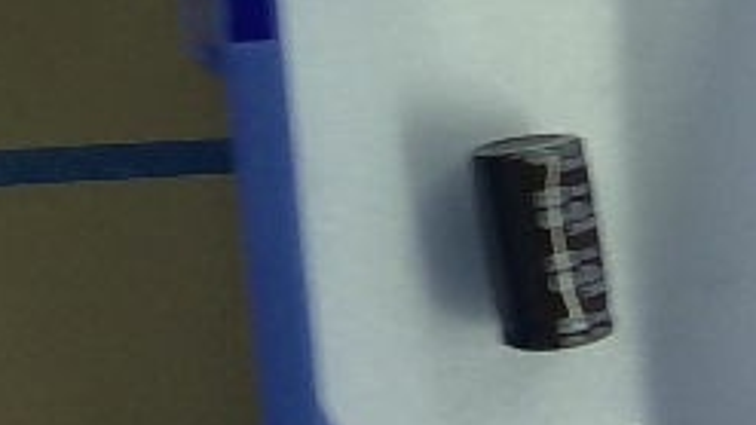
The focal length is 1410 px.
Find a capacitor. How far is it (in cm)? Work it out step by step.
Pixel: (531, 178)
Edge pixels: (525, 135), (560, 346)
Size in pixels = sqrt((560 - 525)^2 + (346 - 135)^2) = 214 px
True size: about 5.7 cm
Depth = focal length * true size / size in pixels = 1410 * 5.7 / 214 = 37.6 cm
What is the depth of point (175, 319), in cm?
38.7
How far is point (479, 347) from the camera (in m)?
0.393
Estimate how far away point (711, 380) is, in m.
0.403
